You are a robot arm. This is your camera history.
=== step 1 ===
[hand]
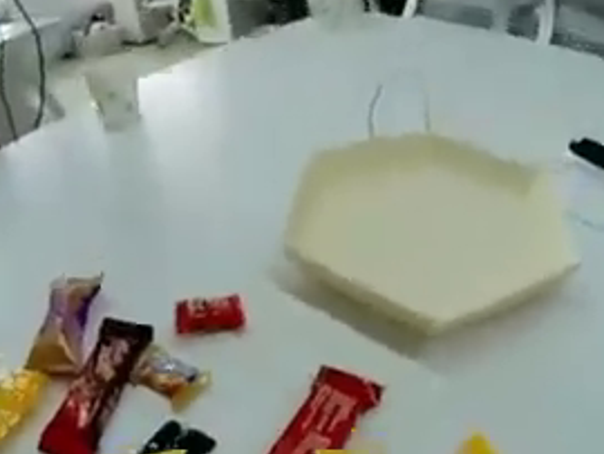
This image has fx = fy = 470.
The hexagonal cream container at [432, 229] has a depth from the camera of 13 inches.
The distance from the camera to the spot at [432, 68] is 26 inches.
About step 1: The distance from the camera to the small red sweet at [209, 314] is 11 inches.
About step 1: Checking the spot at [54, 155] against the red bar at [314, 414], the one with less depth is the red bar at [314, 414].
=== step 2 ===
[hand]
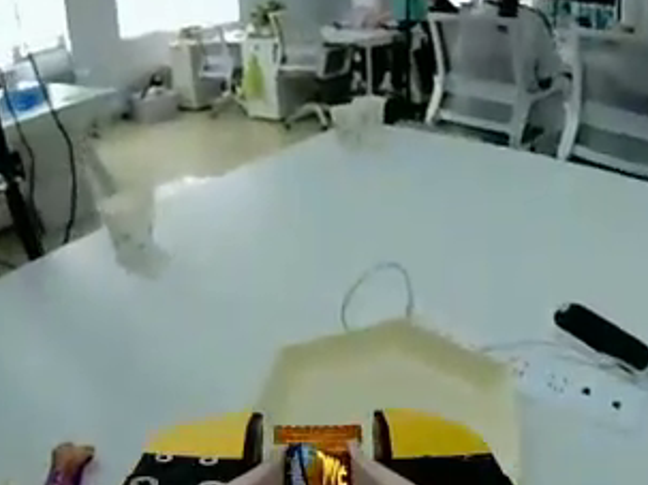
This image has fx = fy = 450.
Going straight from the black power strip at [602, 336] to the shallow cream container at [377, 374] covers 9 inches.
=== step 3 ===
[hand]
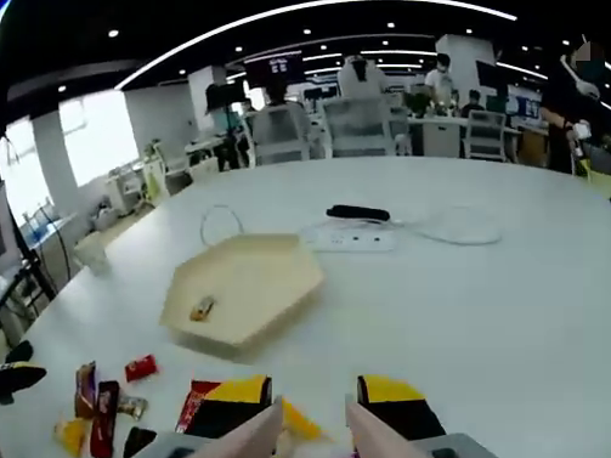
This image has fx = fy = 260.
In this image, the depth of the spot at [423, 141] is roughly 91 inches.
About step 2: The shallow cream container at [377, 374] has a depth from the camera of 15 inches.
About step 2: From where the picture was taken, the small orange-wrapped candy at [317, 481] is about 4 inches away.
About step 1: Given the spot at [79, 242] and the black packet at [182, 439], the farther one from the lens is the spot at [79, 242].
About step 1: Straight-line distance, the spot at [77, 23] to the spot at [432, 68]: 184 inches.
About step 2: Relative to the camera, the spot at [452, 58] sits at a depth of 73 inches.
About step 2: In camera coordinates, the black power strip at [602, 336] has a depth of 15 inches.
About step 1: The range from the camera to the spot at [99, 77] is 20 inches.
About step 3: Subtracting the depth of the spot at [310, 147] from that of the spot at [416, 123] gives 14 inches.
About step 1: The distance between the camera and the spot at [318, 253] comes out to 13 inches.
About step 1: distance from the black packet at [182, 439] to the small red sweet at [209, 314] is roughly 3 inches
